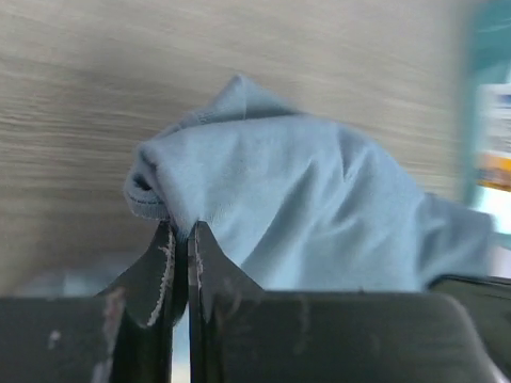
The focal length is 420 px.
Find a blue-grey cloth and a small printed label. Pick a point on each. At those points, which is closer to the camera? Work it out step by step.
Blue-grey cloth: pixel (302, 200), depth ≈ 18.2 cm
Small printed label: pixel (506, 109), depth ≈ 46.0 cm
Comparison: 18.2 < 46.0
Closer to the camera: blue-grey cloth
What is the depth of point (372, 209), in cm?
21.0
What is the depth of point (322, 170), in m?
0.19
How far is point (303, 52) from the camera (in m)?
0.34
